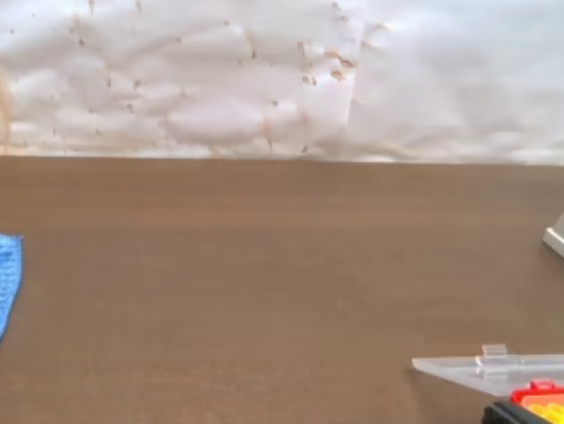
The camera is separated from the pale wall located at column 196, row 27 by 560 millimeters.
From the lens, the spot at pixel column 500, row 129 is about 707 millimeters away.
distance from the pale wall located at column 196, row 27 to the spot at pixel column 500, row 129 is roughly 369 millimeters
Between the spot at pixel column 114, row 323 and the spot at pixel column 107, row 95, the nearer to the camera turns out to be the spot at pixel column 114, row 323.
